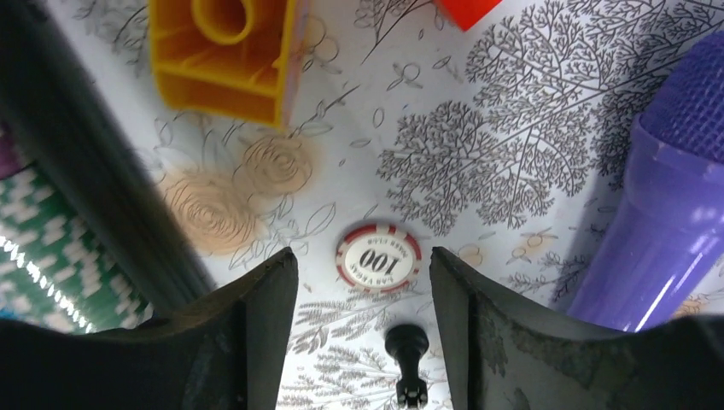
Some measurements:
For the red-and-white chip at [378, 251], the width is 4 centimetres.
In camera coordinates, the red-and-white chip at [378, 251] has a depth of 17 centimetres.
